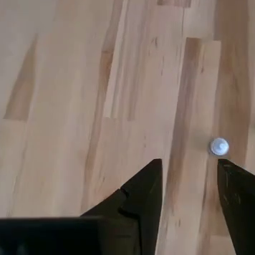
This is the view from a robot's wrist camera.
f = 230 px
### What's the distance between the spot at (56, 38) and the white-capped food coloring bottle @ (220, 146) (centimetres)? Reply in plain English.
~24.6 cm

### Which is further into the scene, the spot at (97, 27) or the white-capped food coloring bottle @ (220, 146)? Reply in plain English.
The spot at (97, 27) is deeper.

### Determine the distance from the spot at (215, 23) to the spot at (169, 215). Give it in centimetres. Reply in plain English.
Around 24.0 cm, point to point.

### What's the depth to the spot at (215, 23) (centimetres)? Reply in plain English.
About 27.5 cm.

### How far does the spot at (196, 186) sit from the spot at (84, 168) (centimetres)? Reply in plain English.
They're about 13.5 cm apart.

